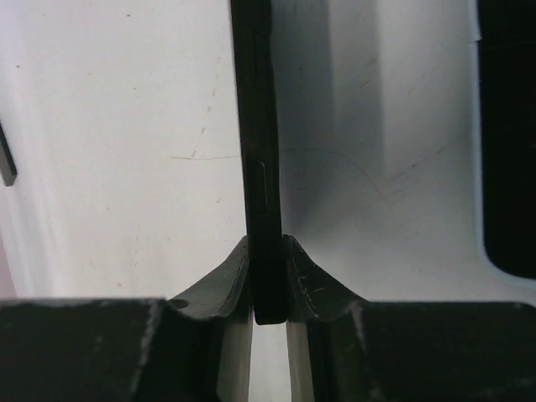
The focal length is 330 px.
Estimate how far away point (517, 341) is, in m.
0.031
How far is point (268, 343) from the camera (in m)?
0.217
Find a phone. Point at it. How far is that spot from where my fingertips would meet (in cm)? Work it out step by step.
Where the fingertips would meet: pixel (269, 240), depth ≈ 14.9 cm
Phone: pixel (259, 125), depth ≈ 10.9 cm
Forward = object depth − fingertip depth = 10.9 − 14.9 = -4.0 cm
Right of the fingertips ≈ -0.3 cm
Down from the fingertips ≈ -4.3 cm
Total distance = √(forward² + right² + down²) = √((-4.0)² + (-0.3)² + (-4.3)²) = 5.9 cm
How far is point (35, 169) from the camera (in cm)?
46.8
